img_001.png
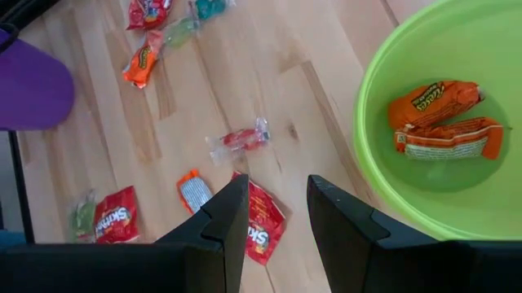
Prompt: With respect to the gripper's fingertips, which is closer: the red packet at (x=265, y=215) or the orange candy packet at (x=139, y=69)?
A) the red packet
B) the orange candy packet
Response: A

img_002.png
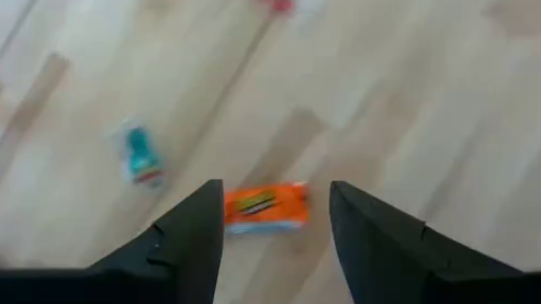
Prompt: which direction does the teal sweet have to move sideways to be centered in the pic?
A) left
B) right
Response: B

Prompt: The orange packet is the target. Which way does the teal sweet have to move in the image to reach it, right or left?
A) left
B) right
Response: B

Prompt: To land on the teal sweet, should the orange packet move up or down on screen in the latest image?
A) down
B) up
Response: B

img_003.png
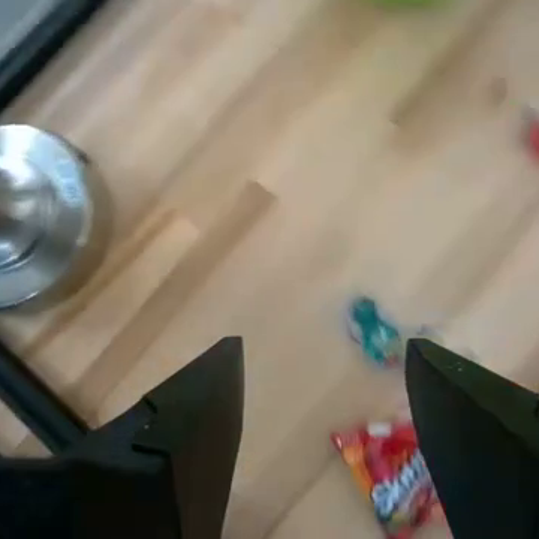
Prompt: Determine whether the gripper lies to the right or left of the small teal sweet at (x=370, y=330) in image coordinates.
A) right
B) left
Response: B

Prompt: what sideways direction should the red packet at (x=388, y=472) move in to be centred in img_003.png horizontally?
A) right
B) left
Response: B

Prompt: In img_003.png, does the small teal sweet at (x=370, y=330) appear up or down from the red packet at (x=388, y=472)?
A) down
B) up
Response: B

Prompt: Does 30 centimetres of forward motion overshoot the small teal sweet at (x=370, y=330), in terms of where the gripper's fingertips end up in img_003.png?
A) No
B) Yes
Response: B

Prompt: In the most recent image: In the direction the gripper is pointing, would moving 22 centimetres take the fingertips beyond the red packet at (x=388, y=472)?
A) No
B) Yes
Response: B

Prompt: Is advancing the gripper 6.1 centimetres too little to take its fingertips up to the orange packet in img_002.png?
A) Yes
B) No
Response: A

